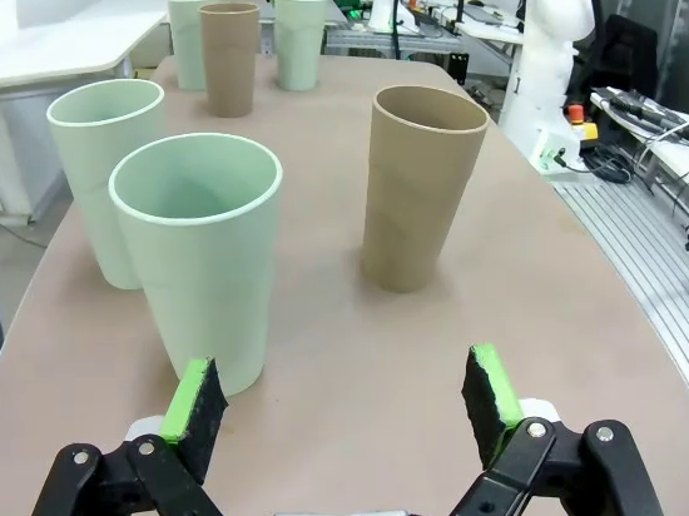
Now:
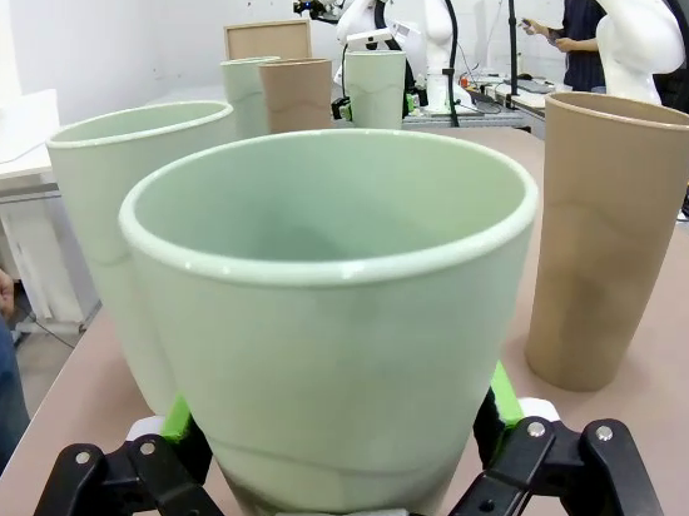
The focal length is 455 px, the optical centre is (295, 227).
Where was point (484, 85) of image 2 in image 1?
[432, 7]
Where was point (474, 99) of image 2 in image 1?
[418, 21]
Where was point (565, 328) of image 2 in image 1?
[382, 249]
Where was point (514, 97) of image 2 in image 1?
[458, 23]
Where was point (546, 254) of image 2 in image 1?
[372, 198]
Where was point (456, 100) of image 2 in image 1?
[399, 21]
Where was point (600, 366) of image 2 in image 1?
[409, 279]
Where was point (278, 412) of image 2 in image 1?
[167, 272]
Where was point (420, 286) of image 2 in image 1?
[208, 232]
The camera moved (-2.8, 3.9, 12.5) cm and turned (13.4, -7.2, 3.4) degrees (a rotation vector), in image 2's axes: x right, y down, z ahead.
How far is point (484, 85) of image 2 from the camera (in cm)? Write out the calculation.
Match in image 1: (432, 7)
Lens distortion: too large to triangulate
Estimated depth ≈ 230.0 cm
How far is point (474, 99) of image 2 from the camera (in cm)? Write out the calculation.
Match in image 1: (418, 21)
Lens distortion: too large to triangulate
Estimated depth ≈ 203.7 cm
